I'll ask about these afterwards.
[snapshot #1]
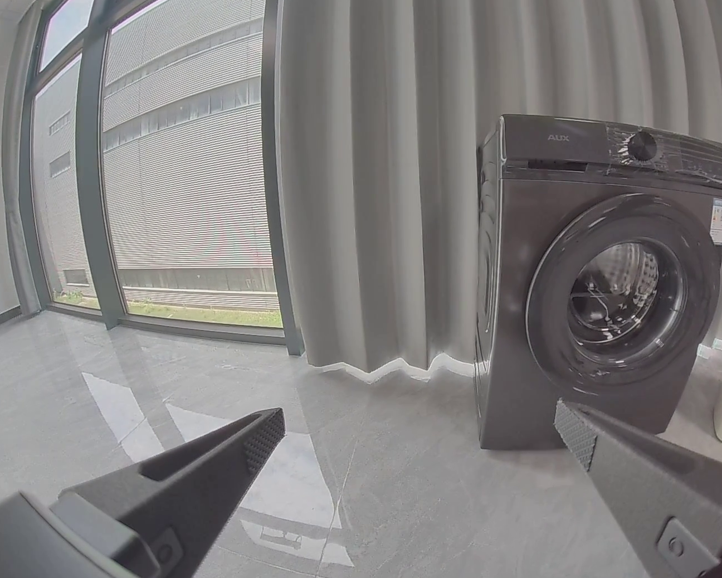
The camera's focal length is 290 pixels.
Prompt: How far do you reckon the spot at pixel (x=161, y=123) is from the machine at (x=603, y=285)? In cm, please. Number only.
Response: 202.9

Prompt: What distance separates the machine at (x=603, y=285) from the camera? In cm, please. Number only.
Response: 52.5

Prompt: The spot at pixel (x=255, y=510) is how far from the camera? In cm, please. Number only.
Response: 61.7

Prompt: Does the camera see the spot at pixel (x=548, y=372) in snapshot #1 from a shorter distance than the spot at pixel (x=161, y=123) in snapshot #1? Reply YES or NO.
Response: YES

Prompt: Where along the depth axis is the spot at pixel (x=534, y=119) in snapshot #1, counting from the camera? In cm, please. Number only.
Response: 41.4

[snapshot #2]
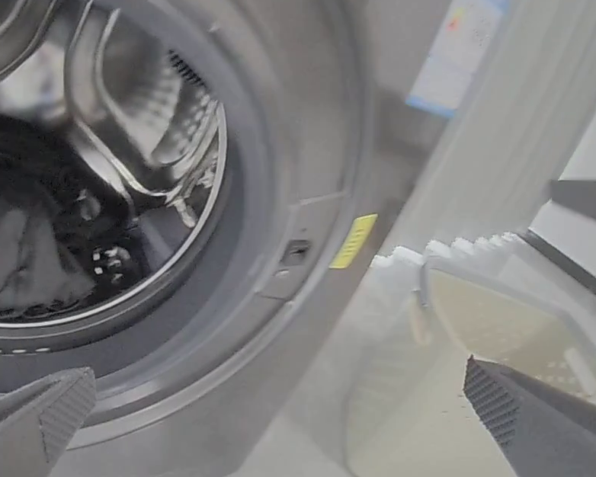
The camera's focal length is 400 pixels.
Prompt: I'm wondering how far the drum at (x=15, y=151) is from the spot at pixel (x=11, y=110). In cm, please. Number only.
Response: 5.3

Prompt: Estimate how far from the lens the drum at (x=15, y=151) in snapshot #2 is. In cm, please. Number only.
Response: 39.1

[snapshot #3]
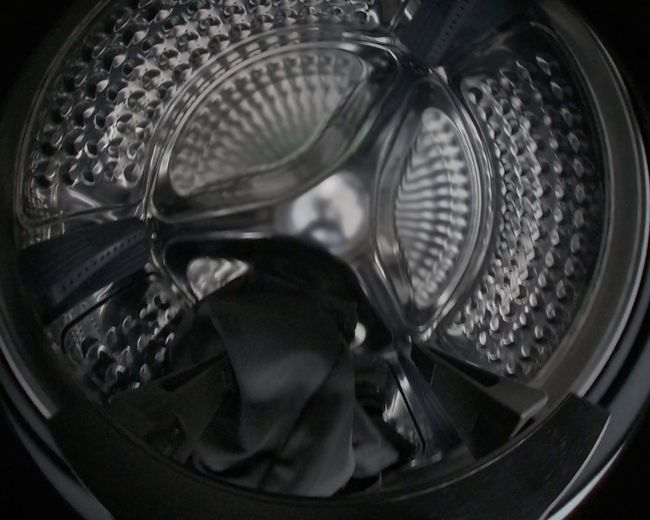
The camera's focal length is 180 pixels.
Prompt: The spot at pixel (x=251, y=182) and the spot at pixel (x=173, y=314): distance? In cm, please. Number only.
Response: 20.0

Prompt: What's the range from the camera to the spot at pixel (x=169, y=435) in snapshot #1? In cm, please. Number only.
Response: 85.6

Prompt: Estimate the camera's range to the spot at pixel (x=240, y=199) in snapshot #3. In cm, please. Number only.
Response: 17.3

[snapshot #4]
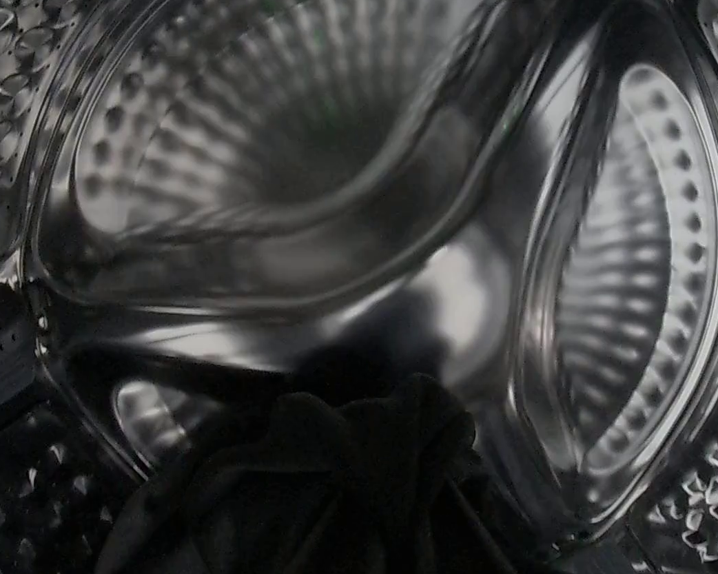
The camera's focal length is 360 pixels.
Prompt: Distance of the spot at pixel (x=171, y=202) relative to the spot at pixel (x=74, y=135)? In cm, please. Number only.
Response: 8.7

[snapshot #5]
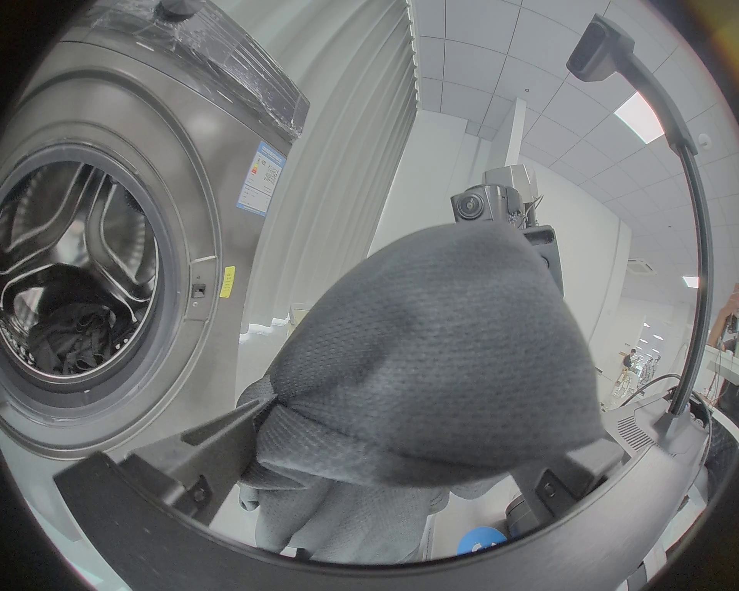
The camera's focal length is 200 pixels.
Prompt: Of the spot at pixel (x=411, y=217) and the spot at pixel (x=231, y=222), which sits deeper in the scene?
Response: spot at pixel (x=411, y=217)

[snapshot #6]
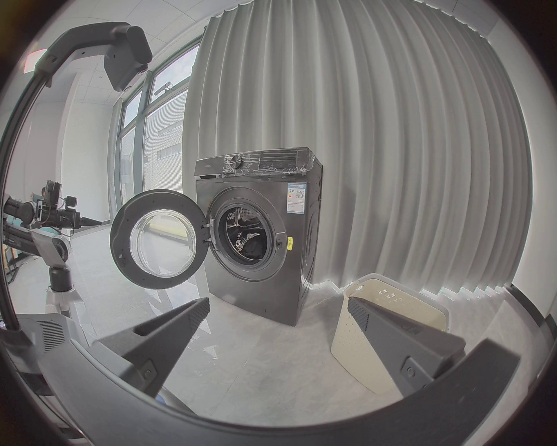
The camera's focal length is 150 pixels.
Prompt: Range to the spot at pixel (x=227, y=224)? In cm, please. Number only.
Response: 75.3

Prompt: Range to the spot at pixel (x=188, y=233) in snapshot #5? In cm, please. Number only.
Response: 20.1

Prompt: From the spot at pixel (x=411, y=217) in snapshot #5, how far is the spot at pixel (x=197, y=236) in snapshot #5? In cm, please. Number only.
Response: 243.8

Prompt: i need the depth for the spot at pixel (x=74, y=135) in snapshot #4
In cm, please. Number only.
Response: 17.6

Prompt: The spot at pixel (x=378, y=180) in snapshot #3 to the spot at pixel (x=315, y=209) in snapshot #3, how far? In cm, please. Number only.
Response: 7.2

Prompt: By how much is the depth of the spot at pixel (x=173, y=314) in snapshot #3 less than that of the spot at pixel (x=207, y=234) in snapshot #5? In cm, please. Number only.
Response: 4.2

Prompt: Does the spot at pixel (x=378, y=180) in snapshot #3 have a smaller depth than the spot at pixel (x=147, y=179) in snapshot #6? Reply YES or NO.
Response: YES

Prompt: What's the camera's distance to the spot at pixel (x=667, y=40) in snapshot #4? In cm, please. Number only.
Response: 13.7

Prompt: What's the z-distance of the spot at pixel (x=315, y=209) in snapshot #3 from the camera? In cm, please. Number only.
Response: 17.3

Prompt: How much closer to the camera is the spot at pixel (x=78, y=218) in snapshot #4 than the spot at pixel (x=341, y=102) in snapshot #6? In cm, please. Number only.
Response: 56.1

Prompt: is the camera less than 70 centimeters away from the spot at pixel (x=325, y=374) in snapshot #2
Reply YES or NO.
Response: NO

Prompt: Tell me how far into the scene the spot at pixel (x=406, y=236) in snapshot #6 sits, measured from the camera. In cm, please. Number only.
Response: 77.6

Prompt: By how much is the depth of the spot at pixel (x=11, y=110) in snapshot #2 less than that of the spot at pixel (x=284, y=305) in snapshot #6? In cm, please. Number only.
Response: 30.4

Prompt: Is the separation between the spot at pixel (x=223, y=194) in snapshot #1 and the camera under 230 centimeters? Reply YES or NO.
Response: YES

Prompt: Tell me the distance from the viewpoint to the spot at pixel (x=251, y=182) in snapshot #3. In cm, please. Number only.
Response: 16.7

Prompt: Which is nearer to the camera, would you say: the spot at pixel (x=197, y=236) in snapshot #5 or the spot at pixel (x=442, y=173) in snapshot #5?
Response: spot at pixel (x=197, y=236) in snapshot #5

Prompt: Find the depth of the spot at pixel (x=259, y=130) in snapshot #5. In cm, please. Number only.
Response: 21.8

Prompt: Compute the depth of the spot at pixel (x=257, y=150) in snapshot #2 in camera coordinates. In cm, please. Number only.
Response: 22.9

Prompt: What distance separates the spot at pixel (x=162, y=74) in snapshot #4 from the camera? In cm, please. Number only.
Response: 16.7

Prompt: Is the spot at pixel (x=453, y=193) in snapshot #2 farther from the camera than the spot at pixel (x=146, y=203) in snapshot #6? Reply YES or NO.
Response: YES

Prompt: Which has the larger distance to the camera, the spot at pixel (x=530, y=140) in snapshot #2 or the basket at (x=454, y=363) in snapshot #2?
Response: spot at pixel (x=530, y=140) in snapshot #2

